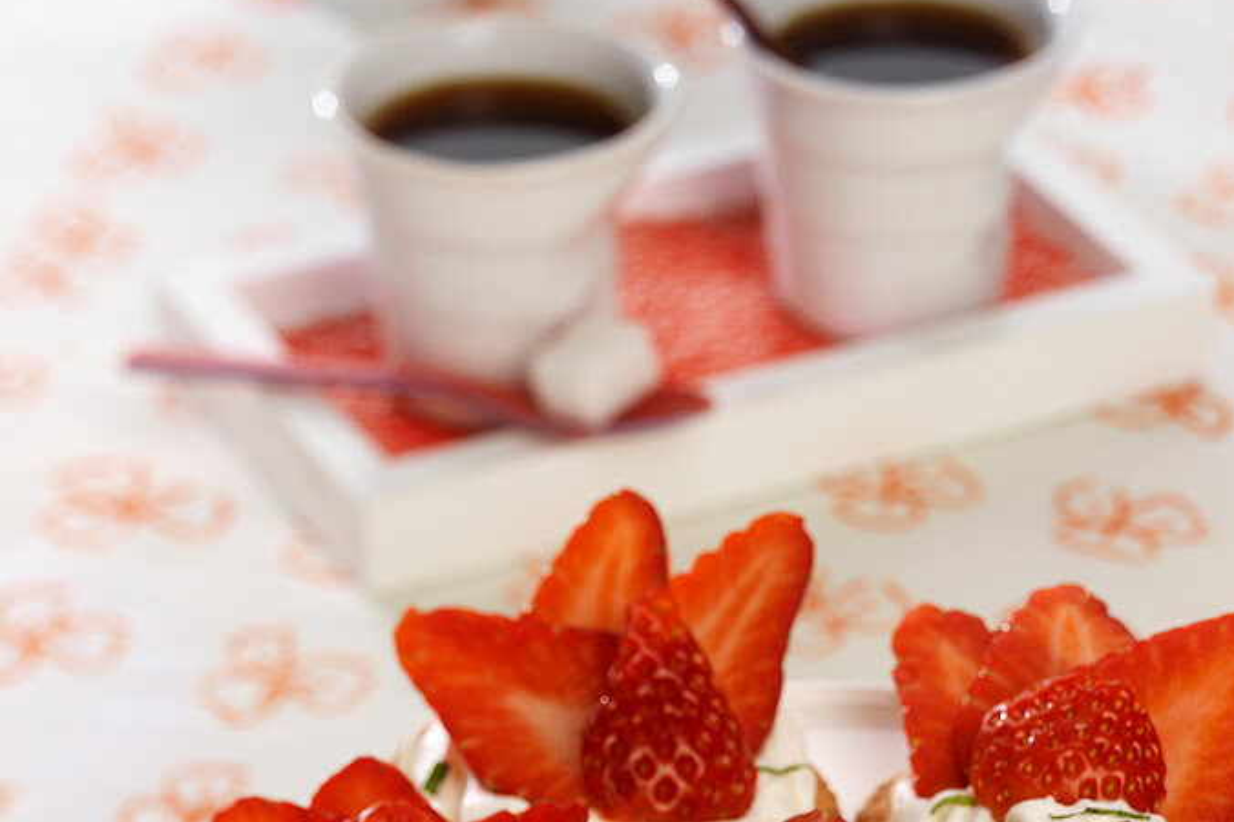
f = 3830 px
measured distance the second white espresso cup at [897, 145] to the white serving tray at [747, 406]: 6 cm
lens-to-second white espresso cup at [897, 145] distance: 74 cm
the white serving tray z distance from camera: 74 cm
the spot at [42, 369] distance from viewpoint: 80 cm
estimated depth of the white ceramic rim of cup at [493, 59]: 75 cm
